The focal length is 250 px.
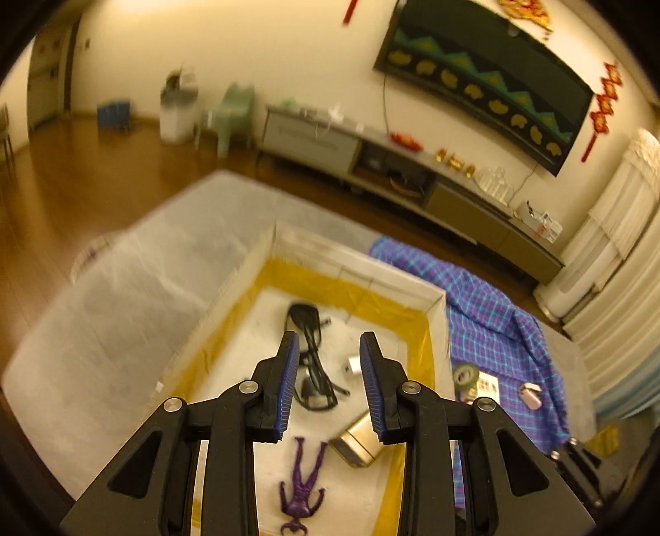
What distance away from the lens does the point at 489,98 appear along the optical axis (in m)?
1.004

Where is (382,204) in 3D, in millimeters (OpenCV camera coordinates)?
(372, -452, 1611)

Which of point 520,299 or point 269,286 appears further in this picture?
point 520,299

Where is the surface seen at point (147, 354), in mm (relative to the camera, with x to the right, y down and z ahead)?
(-218, 99, 242)

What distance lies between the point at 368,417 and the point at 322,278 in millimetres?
170

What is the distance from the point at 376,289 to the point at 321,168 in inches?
52.66

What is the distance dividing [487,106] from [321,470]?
1.755 m

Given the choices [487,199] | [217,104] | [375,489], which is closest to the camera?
[375,489]

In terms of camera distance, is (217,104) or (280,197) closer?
(280,197)

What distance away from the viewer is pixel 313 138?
1346mm

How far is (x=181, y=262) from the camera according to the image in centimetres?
35.2

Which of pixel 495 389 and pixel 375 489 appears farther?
pixel 495 389

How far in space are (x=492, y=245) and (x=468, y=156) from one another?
0.616 metres

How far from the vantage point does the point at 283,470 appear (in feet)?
0.667

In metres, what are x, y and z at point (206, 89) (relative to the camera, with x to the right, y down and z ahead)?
(-0.994, -1.523, 1.524)

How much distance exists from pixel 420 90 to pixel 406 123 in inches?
10.20

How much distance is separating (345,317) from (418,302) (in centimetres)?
10.4

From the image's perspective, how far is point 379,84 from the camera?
127.1 centimetres

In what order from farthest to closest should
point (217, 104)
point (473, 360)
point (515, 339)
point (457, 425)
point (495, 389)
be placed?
point (217, 104) → point (515, 339) → point (473, 360) → point (495, 389) → point (457, 425)

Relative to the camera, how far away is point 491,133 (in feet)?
3.981

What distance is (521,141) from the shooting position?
1082mm

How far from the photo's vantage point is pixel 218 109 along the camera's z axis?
1446mm

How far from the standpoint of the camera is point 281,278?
330mm
